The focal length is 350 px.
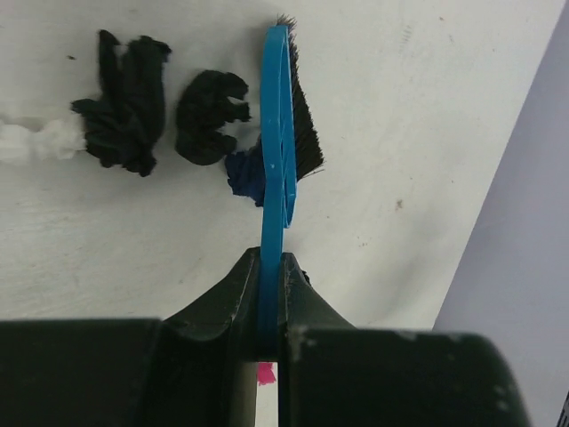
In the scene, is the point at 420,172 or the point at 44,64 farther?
the point at 420,172

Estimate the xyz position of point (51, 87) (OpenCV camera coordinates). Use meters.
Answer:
(-0.092, -0.051, 0.137)

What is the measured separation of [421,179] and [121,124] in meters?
0.27

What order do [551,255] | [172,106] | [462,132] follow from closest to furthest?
[172,106] → [462,132] → [551,255]

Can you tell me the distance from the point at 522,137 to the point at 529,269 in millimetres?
170

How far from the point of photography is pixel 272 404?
0.34 metres

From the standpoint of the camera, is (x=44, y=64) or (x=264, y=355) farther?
(x=44, y=64)

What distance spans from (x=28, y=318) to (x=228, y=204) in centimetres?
11.8

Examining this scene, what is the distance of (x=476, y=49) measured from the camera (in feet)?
0.94

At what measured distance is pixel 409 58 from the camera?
247 mm

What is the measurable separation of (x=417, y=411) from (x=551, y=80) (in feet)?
1.65

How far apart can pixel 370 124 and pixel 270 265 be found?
0.17m

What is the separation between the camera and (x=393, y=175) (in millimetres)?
295

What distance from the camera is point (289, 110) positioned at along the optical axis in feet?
0.57

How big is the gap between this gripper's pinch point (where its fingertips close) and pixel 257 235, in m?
0.09

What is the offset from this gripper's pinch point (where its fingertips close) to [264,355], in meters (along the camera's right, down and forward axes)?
(-0.001, 0.027, -0.039)

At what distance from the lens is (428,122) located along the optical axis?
29.3 centimetres

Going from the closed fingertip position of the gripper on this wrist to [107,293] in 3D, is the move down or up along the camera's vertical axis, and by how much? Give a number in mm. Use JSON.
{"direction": "down", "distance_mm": 24}

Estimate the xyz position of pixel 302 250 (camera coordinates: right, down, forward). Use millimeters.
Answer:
(15, 25, 268)

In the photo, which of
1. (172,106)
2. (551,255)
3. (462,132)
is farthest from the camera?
(551,255)

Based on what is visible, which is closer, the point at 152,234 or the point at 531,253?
the point at 152,234

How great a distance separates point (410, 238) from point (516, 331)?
0.854 feet

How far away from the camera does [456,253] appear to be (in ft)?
1.48

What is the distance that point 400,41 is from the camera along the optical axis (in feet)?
0.77

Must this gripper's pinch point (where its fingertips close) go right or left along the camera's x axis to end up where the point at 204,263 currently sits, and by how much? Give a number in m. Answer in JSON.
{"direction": "left", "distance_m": 0.043}

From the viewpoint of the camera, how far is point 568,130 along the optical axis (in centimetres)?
39.2

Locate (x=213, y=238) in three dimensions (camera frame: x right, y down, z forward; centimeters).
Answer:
(-4.2, 1.3, 21.4)
